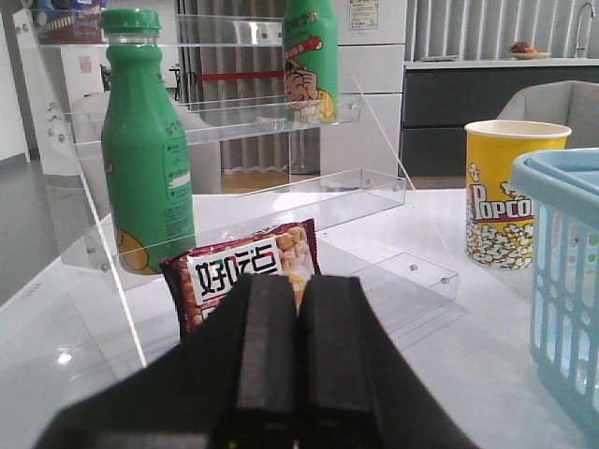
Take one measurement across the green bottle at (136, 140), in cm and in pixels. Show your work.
True size ≈ 6.2 cm
Endpoints: (102, 145), (184, 135)
Apparent size = √((184 − 102)² + (145 − 135)²) = 83 px
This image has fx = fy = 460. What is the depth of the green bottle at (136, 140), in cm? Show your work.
Distance from the camera = focal length × true size ÷ apparent size = 460 × 6.2 ÷ 83 = 34.4 cm
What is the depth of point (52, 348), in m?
0.457
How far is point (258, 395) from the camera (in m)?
0.073
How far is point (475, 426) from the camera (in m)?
0.352
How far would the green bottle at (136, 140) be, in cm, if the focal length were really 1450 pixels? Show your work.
Distance from the camera = focal length × true size ÷ apparent size = 1450 × 6.2 ÷ 83 = 108.3 cm
